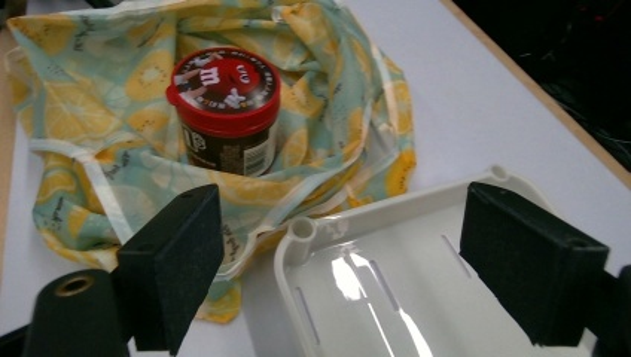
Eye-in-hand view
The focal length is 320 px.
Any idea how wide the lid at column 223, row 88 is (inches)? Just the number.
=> 2.5
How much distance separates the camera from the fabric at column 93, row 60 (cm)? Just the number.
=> 24.8
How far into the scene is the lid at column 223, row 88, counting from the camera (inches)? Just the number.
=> 7.3
